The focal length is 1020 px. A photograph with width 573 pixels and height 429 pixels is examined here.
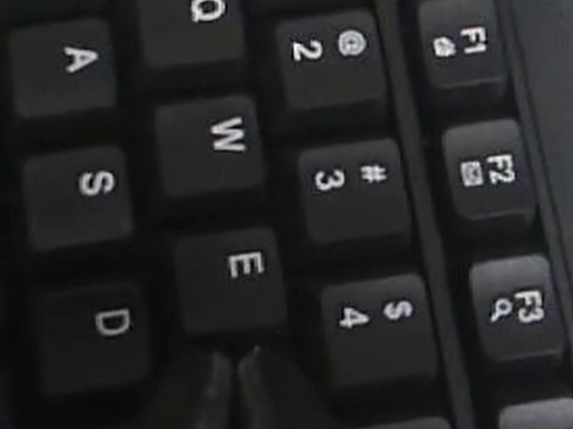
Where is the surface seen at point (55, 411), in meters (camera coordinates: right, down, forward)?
(-0.030, 0.026, 0.133)

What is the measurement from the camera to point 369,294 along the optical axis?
13.9 centimetres

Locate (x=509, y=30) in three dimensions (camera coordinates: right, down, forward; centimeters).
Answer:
(3.2, -2.6, 14.8)

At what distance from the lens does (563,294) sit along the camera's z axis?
5.58 inches

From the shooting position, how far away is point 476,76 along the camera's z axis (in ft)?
0.48

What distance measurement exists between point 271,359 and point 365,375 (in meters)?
0.03

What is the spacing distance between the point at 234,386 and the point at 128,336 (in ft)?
0.11

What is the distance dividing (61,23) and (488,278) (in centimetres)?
6.9

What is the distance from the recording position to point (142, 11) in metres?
0.14

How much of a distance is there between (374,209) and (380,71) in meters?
0.02

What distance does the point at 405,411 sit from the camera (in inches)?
5.44

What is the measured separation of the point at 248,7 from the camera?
14.7 centimetres

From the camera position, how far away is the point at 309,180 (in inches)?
5.55

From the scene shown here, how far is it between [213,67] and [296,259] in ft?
0.10

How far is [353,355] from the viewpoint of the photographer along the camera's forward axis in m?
0.14

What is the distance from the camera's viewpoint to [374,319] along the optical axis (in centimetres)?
13.8

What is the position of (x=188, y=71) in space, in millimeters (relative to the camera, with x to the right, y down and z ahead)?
(-14, -20, 143)

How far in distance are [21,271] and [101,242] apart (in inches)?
0.45
